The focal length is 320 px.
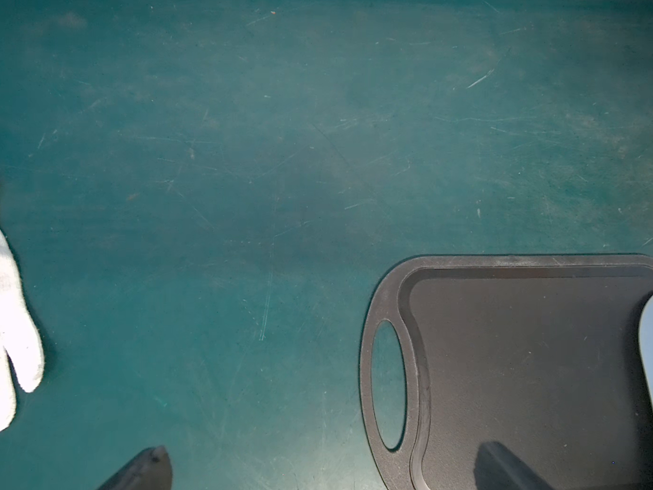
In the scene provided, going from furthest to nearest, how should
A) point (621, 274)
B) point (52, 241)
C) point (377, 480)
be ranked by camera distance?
point (621, 274) → point (52, 241) → point (377, 480)

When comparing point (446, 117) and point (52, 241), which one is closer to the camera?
point (52, 241)

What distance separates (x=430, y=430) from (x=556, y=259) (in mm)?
188

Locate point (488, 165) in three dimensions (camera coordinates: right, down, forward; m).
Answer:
(0.159, -0.072, 0.316)

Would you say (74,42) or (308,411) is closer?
(308,411)

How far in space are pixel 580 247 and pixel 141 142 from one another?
0.42 m

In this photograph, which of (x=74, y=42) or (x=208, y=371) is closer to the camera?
(x=208, y=371)

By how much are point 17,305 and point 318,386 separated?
24.7 cm

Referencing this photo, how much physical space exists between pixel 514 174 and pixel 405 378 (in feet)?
0.70

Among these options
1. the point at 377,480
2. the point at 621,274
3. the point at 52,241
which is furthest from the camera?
the point at 621,274

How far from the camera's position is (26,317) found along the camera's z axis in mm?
247

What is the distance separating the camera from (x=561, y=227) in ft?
1.01

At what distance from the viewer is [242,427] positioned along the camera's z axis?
0.800 ft

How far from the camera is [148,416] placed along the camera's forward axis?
0.24 m

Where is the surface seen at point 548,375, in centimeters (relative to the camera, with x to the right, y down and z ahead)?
(19.3, 10.7, 27.2)

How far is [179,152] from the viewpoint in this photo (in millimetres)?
294

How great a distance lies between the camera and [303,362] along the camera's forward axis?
0.849 feet

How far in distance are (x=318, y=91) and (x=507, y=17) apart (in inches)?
9.07

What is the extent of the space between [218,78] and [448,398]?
345 millimetres

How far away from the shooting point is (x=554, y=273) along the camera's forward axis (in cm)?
29.4

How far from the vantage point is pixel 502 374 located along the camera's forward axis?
268 millimetres

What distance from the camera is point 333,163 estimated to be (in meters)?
0.30

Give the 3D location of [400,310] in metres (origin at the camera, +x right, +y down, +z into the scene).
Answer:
(0.064, 0.054, 0.274)
